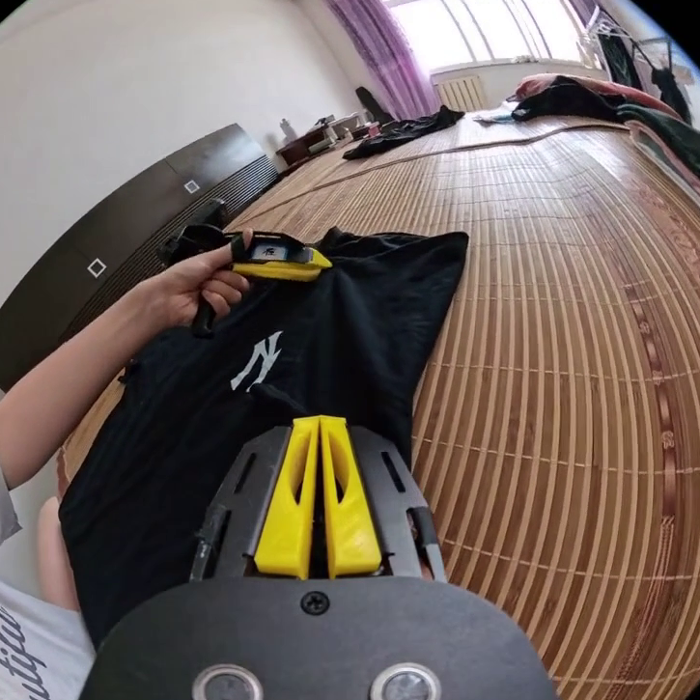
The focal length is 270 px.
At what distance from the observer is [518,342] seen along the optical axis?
0.25 metres

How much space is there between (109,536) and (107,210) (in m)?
2.16

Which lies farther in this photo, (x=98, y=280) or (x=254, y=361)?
(x=98, y=280)

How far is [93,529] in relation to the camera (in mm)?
292

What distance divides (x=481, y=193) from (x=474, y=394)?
45.6 centimetres

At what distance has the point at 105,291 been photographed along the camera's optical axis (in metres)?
1.36

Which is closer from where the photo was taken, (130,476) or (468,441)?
(468,441)

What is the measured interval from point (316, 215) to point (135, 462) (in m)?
0.79

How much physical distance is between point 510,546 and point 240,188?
9.262 feet

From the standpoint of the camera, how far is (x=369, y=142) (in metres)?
1.14

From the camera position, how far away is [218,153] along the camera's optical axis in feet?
6.54

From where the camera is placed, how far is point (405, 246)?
407mm

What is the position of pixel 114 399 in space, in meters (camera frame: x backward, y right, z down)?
(-0.639, -0.742, 0.134)

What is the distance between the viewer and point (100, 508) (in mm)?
329

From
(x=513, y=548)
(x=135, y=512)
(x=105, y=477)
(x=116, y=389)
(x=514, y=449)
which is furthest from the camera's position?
(x=116, y=389)

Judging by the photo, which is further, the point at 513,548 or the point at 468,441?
the point at 468,441

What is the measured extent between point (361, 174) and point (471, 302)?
83.0 centimetres

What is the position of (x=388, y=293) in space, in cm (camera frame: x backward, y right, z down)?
(-37.1, 5.4, -7.9)

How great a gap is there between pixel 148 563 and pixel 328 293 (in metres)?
0.50

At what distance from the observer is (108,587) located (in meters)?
0.20

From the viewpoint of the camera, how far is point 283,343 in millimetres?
410

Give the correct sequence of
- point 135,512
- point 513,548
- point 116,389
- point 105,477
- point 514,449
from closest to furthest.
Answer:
1. point 513,548
2. point 514,449
3. point 135,512
4. point 105,477
5. point 116,389

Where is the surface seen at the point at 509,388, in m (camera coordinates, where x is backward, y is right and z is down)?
(-0.227, 0.148, 0.031)
